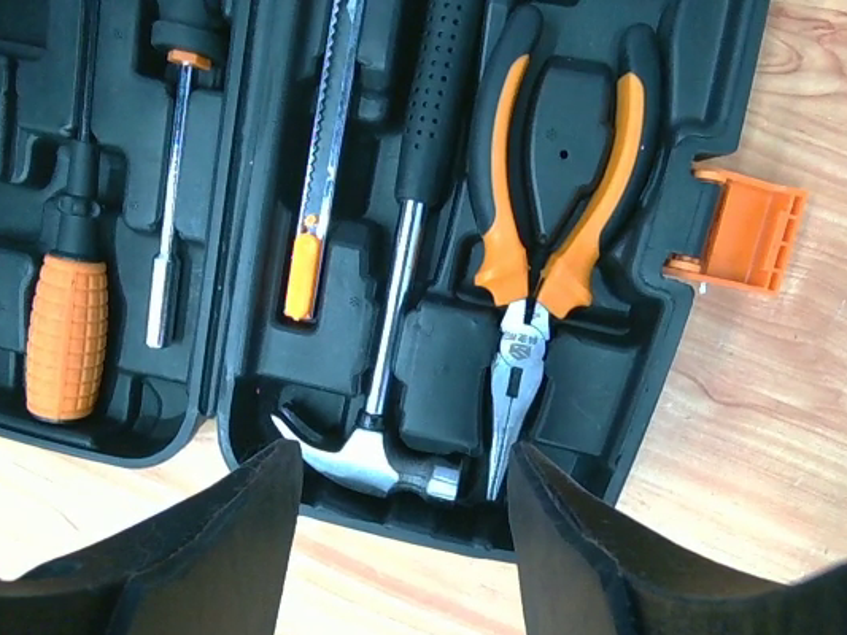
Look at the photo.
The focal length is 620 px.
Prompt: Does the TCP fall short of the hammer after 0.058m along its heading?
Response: No.

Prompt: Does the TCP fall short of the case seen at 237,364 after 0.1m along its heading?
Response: No.

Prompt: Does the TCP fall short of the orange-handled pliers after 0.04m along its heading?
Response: Yes.

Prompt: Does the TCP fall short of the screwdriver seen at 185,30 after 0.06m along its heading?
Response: Yes.

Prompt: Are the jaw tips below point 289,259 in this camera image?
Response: Yes.

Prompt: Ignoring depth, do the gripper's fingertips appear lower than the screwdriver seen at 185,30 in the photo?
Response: Yes.

